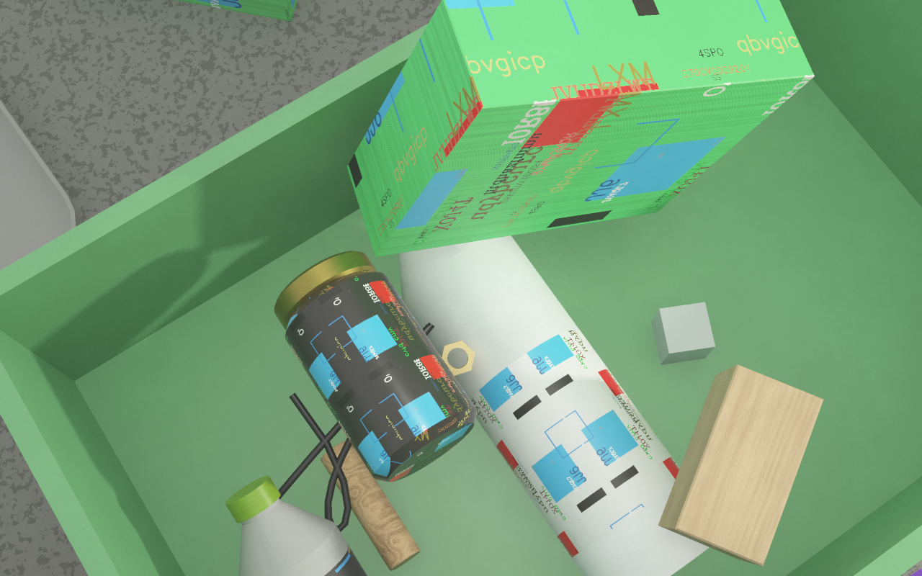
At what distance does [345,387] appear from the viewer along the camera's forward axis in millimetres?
622

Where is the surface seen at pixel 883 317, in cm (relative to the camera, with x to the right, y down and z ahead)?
(29.8, 2.1, 77.4)

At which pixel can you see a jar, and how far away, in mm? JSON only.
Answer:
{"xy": [374, 366], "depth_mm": 618}

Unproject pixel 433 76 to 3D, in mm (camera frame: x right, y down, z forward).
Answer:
(-14, -108, 560)

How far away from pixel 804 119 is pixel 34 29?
23.25 inches

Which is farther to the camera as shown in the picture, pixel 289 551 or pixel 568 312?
pixel 568 312

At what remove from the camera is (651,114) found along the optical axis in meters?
0.592

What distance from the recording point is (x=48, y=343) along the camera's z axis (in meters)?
0.685

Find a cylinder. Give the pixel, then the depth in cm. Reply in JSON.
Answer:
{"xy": [374, 510], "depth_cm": 70.7}

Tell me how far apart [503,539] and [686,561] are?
0.446 ft

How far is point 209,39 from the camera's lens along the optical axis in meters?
0.843

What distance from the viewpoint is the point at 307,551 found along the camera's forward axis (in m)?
0.627

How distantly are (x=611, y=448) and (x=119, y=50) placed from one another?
48.4cm

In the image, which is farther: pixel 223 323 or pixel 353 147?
pixel 223 323

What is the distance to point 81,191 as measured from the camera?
803 millimetres

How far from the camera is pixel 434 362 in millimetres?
633

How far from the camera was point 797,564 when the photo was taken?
72.1 centimetres

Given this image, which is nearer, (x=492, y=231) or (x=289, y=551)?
(x=289, y=551)

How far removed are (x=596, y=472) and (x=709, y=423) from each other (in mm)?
81
